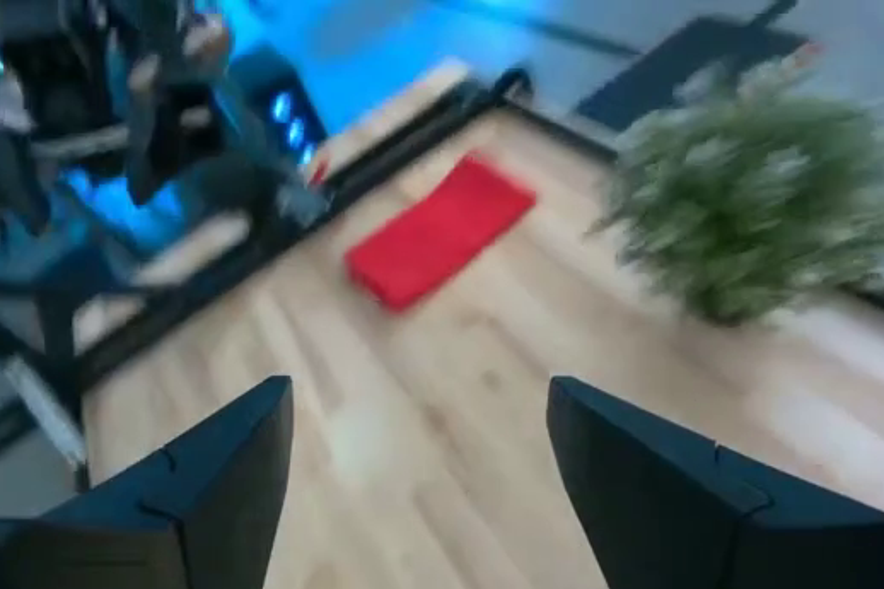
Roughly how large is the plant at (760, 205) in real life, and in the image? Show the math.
Physical size ≈ 15.2 cm
Opposite edges: (681, 106), (826, 288)
Size in the image = √((826 - 681)² + (288 - 106)²) = 233 px
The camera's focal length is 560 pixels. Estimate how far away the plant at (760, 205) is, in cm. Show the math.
Depth = focal length · physical size / size in the image = 560 · 15.2 / 233 = 36.5 cm
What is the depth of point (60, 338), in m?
0.753
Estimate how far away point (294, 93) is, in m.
2.292
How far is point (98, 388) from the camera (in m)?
0.767
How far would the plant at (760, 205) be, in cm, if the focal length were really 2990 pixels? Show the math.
Depth = focal length · physical size / size in the image = 2990 · 15.2 / 233 = 195.1 cm
